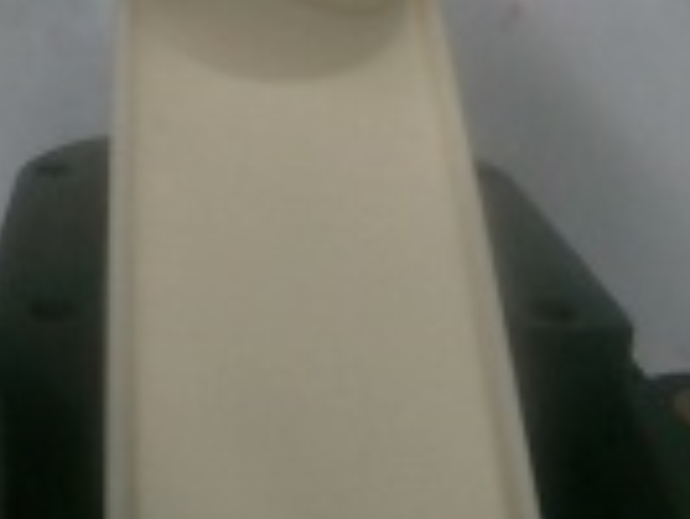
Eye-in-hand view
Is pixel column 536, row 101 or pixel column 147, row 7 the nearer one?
pixel column 147, row 7
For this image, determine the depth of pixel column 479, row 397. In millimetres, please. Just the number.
80
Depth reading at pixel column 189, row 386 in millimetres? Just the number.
78
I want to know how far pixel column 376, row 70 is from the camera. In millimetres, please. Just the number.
93
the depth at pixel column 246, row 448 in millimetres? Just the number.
76
